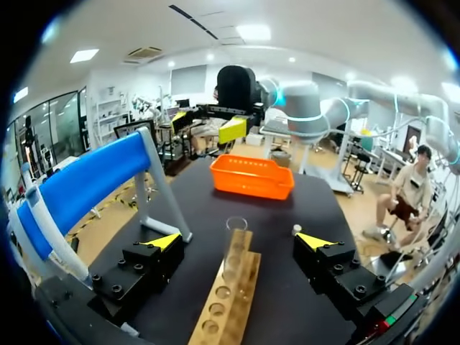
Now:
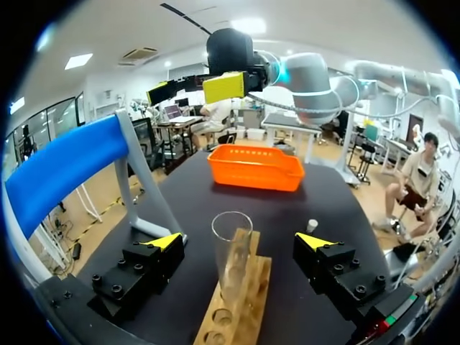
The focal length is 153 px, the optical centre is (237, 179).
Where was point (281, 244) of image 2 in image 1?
[270, 243]
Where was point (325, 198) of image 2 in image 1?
[312, 206]
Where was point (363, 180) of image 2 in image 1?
[356, 189]
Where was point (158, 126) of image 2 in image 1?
[159, 128]
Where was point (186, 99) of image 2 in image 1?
[187, 100]
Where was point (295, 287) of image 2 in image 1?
[280, 279]
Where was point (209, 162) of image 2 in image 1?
[211, 171]
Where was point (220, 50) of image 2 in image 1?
[227, 87]
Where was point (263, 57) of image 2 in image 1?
[263, 87]
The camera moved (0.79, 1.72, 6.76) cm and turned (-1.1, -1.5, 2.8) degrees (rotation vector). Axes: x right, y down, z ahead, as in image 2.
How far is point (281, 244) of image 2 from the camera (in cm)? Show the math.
In image 1: (270, 243)
Lens distortion: too large to triangulate
Depth by eye ≈ 29.0 cm
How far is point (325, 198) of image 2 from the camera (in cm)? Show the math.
In image 1: (312, 206)
Lens distortion: too large to triangulate
Depth by eye ≈ 42.2 cm
